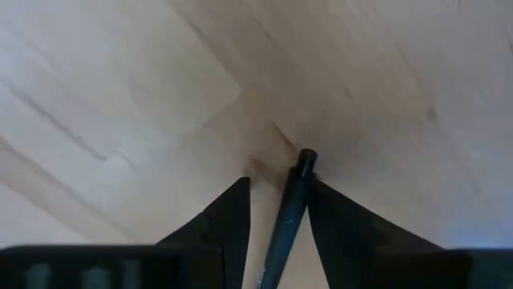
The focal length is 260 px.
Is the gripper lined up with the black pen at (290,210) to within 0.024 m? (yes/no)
yes

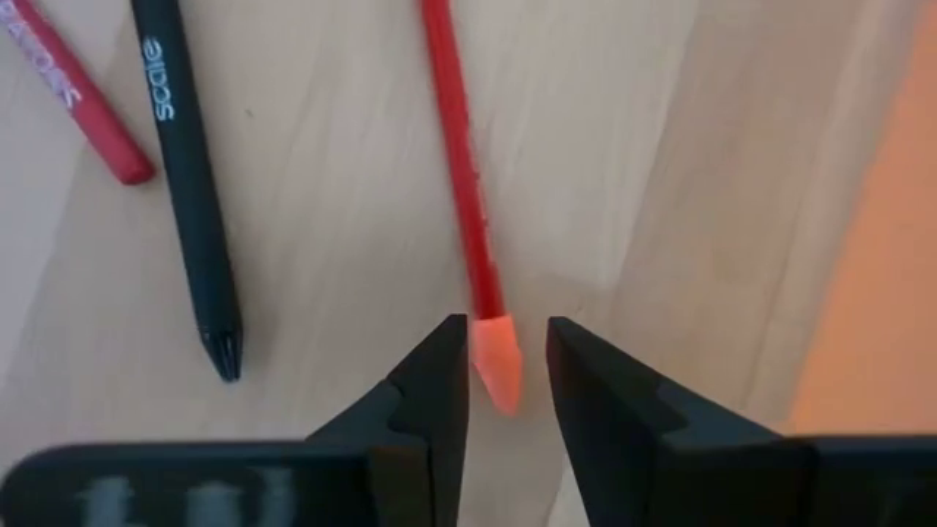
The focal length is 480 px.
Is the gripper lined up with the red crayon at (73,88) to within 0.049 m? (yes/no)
no

